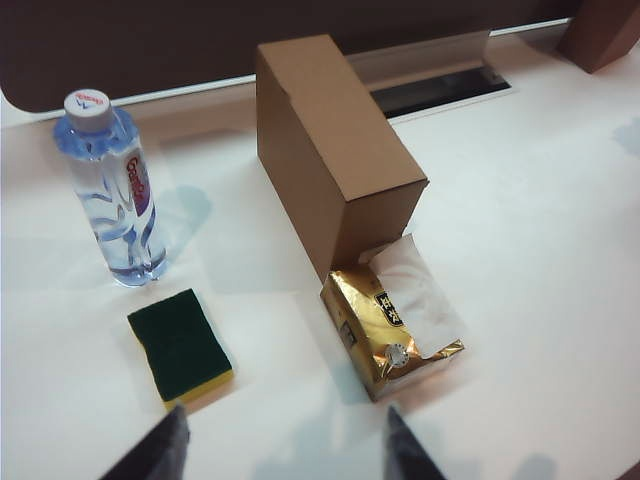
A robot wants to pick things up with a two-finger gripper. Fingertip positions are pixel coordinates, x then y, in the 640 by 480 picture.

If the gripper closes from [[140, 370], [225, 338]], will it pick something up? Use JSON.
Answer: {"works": true}

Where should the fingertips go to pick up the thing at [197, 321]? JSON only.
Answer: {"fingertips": [[139, 370], [221, 331]]}

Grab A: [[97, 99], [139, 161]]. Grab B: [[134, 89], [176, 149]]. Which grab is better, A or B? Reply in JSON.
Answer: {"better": "A", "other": "misses"}

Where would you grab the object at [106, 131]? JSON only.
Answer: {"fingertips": [[49, 162], [142, 112]]}

